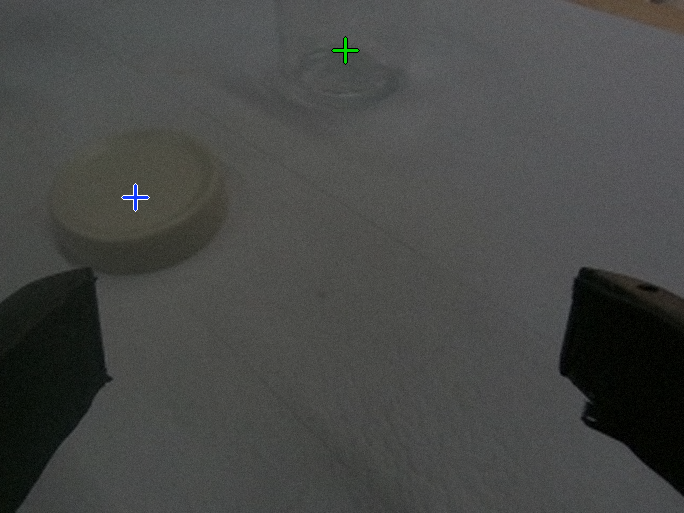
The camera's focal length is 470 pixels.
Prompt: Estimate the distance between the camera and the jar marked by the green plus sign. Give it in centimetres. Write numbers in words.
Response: thirty-three centimetres

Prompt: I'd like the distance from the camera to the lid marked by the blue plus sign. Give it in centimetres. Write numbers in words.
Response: twenty-two centimetres

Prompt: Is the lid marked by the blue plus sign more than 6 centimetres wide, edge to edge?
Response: yep

